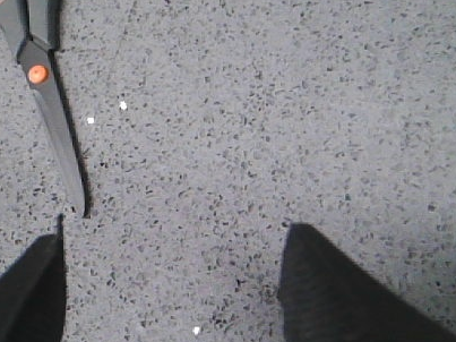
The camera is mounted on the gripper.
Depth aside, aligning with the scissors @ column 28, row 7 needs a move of 7.8 cm to the left and 2.2 cm up.
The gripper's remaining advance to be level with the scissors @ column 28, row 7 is 21.0 cm.
